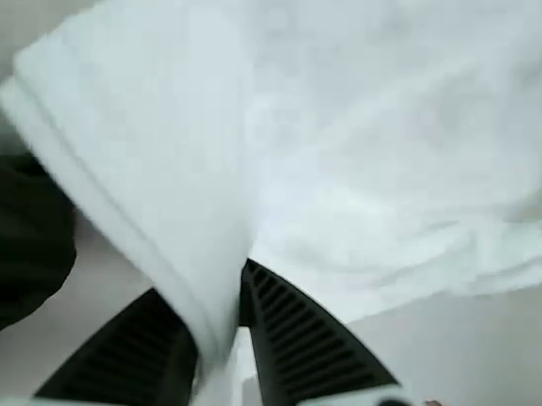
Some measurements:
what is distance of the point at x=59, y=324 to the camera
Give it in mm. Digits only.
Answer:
199
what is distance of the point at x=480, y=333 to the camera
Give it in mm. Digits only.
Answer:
234
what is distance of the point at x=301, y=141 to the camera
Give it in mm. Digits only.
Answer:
162
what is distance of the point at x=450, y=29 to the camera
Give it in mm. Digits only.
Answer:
147
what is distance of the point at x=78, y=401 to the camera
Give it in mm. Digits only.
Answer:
76
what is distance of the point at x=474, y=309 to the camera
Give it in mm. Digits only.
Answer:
222
